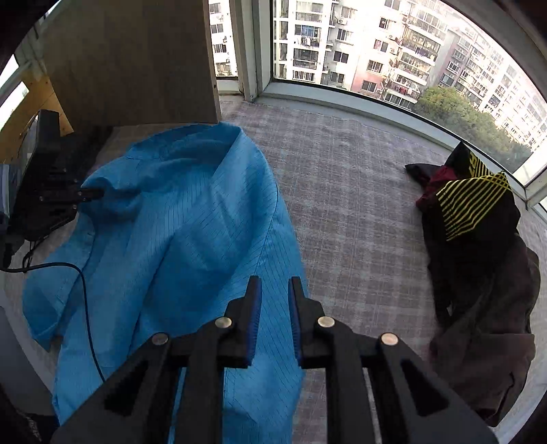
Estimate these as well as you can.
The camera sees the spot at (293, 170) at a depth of 28.0 centimeters.
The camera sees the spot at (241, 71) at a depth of 27.1 centimeters.
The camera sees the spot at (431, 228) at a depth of 23.0 centimeters.
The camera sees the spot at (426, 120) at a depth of 30.2 centimeters.
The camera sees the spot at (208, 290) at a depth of 17.8 centimeters.
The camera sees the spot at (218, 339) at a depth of 6.6 centimeters.
